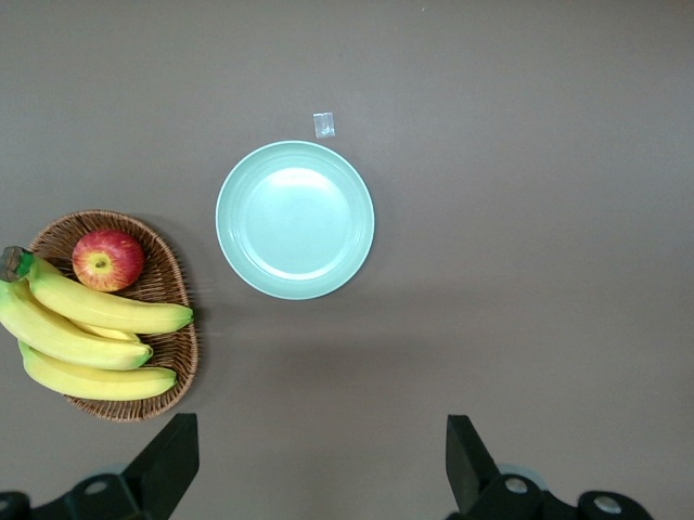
Q1. what depth is the small pale scrap at
Use a full sentence.
A1. From the lens, the small pale scrap is about 0.53 m away.

Q2. how much to move the arm left or right and up or down so it lines up with the plate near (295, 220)
Use a full sentence.
A2. Before approaching the plate, the arm must first move 0.06 m to the left and 0.09 m up.

Q3. vertical gripper-frame offset to the small pale scrap? Use a full sentence.
A3. In the end effector frame, the vertical misalignment between the approach axis and the small pale scrap is 0.20 m up.

Q4. What distance along the pointing axis separates the jaws from the plate? Use a full sentence.
A4. The forward distance from the fingertips along the gripper's pointing direction to the plate is 0.39 m.

